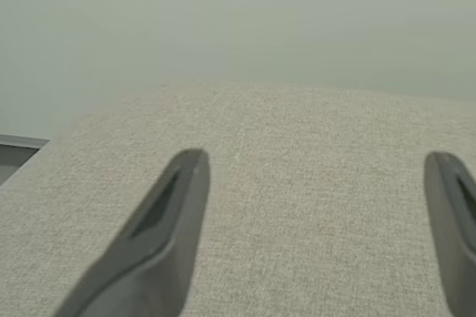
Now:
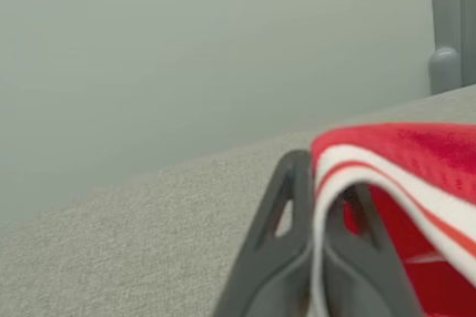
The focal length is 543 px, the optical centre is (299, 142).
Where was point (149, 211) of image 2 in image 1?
[290, 96]
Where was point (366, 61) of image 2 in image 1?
[469, 86]
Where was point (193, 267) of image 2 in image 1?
[317, 129]
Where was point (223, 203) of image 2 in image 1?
[345, 106]
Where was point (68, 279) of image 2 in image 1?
[228, 112]
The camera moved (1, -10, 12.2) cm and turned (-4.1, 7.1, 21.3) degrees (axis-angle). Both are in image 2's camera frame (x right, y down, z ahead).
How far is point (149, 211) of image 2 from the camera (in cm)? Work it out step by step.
Match in image 1: (290, 96)
Lens distortion: small
Corrected for the turn = (290, 96) rotated by (4.1, -7.1, -21.3) degrees = (200, 76)
Disparity in y = 76 - 211 = -135 px
Pixels from centre = 76 - 142 = -66 px
Depth = (focal length × move down - pixels from centre × move ahead) / disparity = (543 × (-10) - (-66) × 12.2) / (-135) = (-5430 - (-805.2)) / (-135) = -4624.8 / (-135) = 34.3 cm
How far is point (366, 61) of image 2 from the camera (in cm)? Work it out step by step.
Match in image 1: (469, 86)
Lens distortion: small
Corrected for the turn = (469, 86) rotated by (4.1, -7.1, -21.3) degrees = (363, 4)
Disparity in y = 4 - 61 = -57 px
Pixels from centre = 4 - 142 = -138 px
Depth = (focal length × move down - pixels from centre × move ahead) / disparity = (543 × (-10) - (-138) × 12.2) / (-57) = (-5430 - (-1683.6)) / (-57) = -3746.4 / (-57) = 65.7 cm
